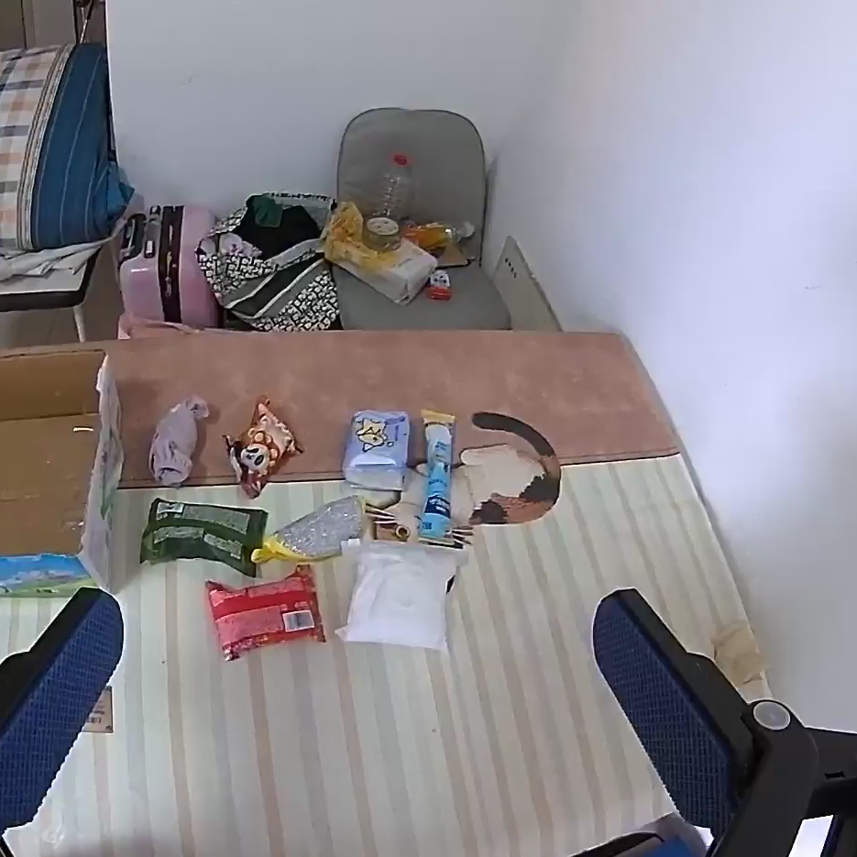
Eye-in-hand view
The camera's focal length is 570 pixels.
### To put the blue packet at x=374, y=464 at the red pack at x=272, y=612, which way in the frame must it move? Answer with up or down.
Down

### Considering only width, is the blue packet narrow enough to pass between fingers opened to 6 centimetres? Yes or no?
No

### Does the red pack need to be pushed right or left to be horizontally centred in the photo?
Right

